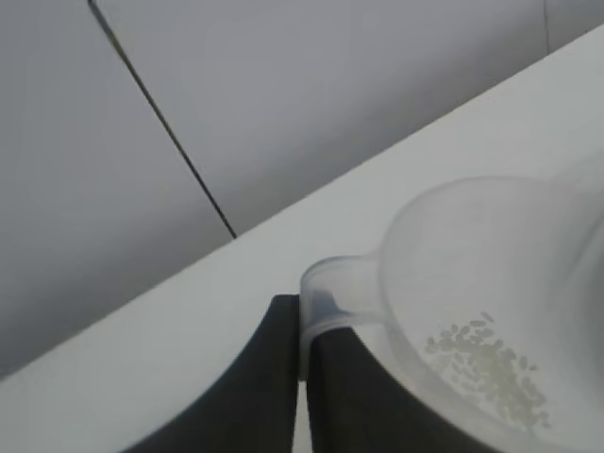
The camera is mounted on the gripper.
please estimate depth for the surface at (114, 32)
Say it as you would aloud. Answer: Thirty-seven centimetres.
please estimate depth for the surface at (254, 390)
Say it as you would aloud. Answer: Eight centimetres.
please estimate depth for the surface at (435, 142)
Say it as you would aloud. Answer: Thirty-eight centimetres.
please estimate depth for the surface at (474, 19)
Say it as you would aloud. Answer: Forty-eight centimetres.
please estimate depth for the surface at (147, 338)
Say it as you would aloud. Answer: Thirty-five centimetres.
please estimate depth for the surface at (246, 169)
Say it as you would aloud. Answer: Forty-seven centimetres.
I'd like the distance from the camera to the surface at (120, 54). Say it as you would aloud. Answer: Thirty-eight centimetres.
